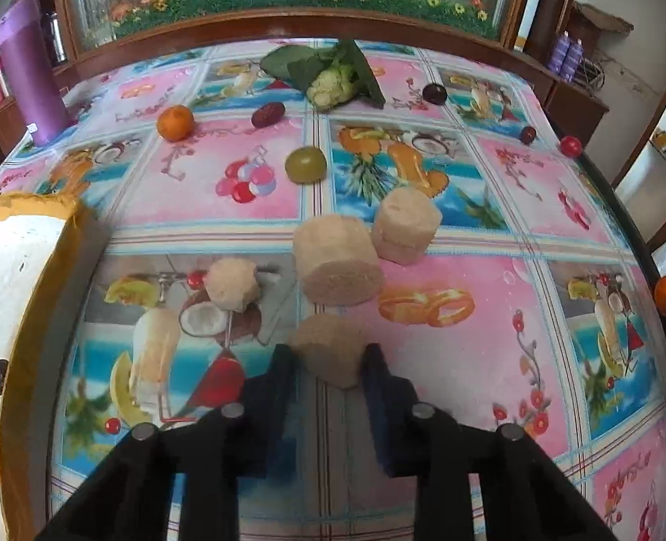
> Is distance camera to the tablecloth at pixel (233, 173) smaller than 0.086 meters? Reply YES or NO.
NO.
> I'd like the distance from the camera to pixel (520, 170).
0.232 meters or so.
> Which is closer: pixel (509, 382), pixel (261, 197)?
I'd say pixel (509, 382).
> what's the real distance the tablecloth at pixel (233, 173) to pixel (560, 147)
Around 0.381 meters, point to point.
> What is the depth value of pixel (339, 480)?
Depth: 0.099 meters.
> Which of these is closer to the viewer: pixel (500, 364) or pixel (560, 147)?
Pixel (500, 364), I think.
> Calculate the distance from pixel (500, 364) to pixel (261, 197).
It's about 0.165 meters.
